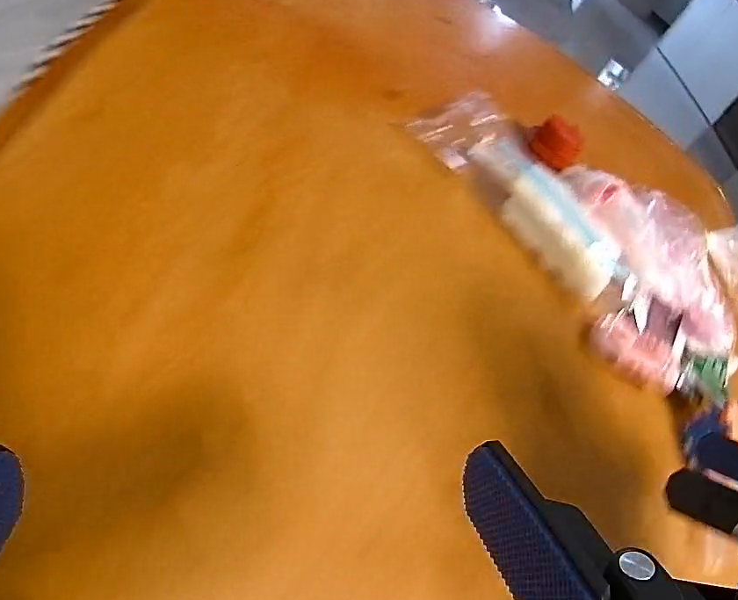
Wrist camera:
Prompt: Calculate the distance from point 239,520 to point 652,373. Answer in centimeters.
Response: About 26.0 centimeters.

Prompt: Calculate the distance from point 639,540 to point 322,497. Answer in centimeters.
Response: About 18.7 centimeters.

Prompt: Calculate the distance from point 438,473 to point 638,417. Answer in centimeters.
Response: About 15.9 centimeters.

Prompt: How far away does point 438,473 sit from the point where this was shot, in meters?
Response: About 0.205 meters.

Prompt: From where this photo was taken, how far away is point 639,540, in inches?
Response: About 9.6 inches.

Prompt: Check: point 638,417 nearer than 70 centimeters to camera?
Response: Yes.

